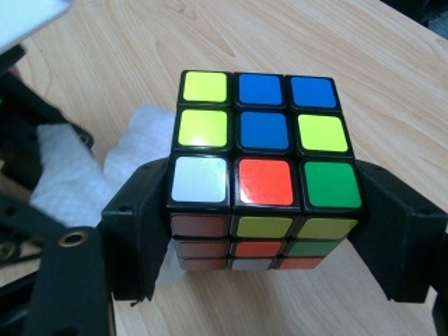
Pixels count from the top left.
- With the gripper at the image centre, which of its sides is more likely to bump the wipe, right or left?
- Left.
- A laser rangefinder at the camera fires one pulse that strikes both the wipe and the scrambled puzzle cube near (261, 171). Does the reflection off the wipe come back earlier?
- No.
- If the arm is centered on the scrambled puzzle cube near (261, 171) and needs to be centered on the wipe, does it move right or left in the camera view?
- Left.
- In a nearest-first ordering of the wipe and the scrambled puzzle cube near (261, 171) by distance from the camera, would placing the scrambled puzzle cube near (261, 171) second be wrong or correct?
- Wrong.
